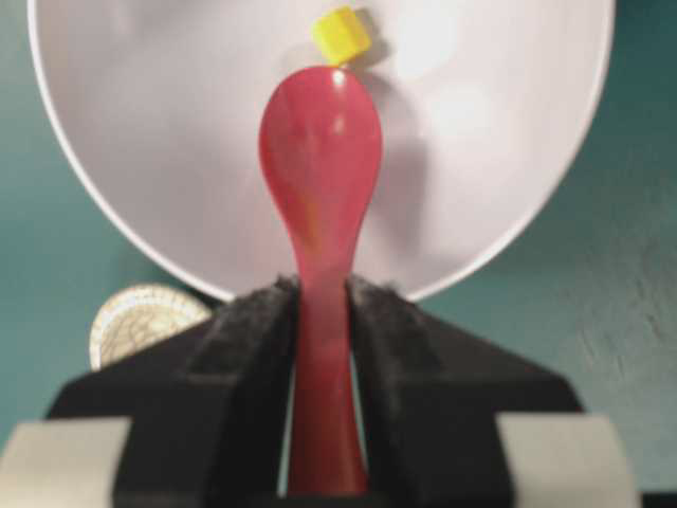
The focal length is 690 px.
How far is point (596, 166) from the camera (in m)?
0.24
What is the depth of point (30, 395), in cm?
32.1
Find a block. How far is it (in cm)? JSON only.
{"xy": [341, 33], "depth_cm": 22.6}
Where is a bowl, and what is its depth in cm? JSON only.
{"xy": [138, 139], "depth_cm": 21.5}
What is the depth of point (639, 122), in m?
0.24
